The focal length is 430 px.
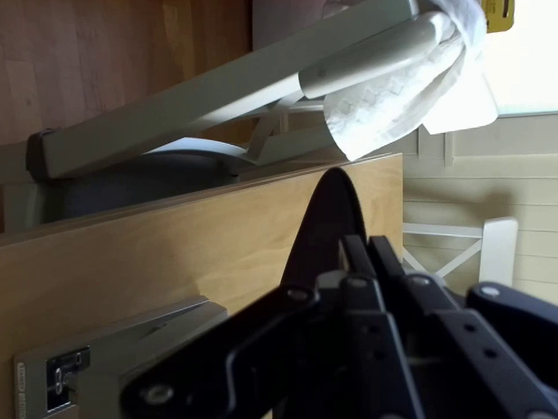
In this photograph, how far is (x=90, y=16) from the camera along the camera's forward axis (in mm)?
1107

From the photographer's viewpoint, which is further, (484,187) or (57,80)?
(484,187)

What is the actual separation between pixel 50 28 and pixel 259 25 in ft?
2.399

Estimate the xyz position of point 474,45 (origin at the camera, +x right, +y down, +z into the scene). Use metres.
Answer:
(0.158, -0.132, 0.341)

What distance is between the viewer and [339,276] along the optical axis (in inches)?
5.69

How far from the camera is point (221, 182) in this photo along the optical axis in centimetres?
73.5

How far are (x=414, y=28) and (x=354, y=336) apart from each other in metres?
0.243

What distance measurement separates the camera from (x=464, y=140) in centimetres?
133.9

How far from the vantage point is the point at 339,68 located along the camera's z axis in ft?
0.952

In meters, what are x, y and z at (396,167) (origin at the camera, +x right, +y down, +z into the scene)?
(0.209, -0.074, 0.754)

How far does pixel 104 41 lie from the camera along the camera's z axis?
1.142 m

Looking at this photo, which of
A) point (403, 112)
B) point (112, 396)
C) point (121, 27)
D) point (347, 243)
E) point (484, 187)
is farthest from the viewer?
point (484, 187)

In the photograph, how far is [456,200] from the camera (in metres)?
1.382

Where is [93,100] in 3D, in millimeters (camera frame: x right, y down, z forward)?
(-486, -286, 1134)

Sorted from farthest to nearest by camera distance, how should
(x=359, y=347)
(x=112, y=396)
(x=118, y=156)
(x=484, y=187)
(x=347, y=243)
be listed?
(x=484, y=187)
(x=118, y=156)
(x=112, y=396)
(x=347, y=243)
(x=359, y=347)

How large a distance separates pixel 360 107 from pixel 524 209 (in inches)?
44.38

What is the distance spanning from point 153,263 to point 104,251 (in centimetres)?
4.1

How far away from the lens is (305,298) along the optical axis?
11.8cm

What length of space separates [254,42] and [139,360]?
58.89 inches

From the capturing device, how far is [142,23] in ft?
4.041

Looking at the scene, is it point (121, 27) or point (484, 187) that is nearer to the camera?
point (121, 27)

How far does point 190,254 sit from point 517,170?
48.30 inches

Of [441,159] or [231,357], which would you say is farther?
[441,159]
